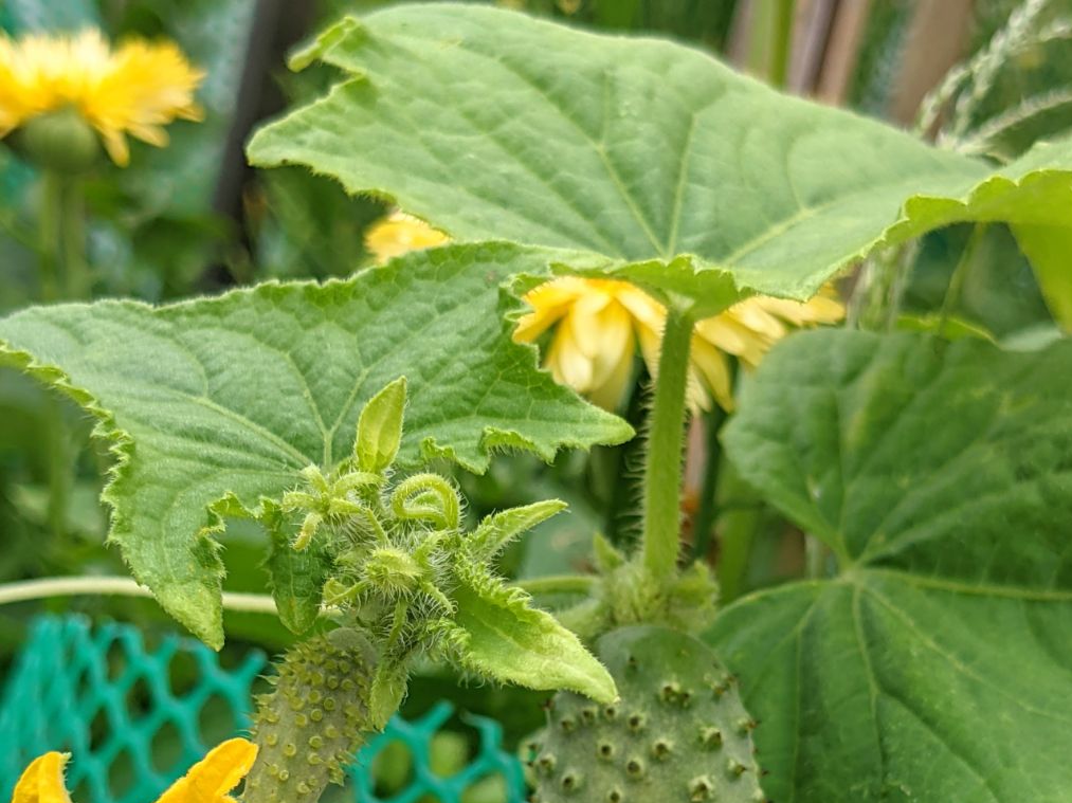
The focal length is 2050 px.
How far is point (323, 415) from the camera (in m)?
0.298
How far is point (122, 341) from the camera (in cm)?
30.0
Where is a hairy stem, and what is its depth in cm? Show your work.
Pixel: (666, 446)
Opposite edges: (658, 577), (675, 310)
Size in pixels = √((675 − 658)² + (577 − 310)²) = 268 px
Physical size ≈ 4.4 cm
Depth = focal length × physical size ÷ size in pixels = 2050 × 4.4 ÷ 268 = 33.7 cm
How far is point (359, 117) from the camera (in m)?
0.340
